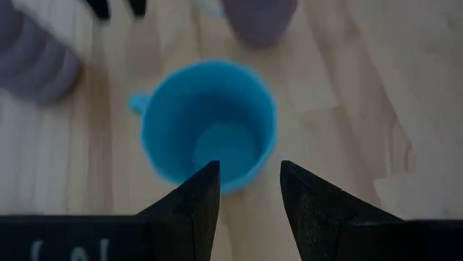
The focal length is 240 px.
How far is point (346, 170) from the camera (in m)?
0.22
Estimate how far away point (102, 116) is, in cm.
26.7
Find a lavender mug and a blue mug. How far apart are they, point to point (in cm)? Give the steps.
Lavender mug: at (257, 17), depth: about 21.2 cm
Blue mug: at (207, 112), depth: about 21.6 cm
Gap across the image: about 9.7 cm
Depth gap = 21.6 - 21.2 = 0.4 cm
Straight-line distance = sqrt(gap across the image^2 + depth gap^2) = sqrt(9.7^2 + 0.4^2) = 9.7 cm
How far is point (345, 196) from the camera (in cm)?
7.1
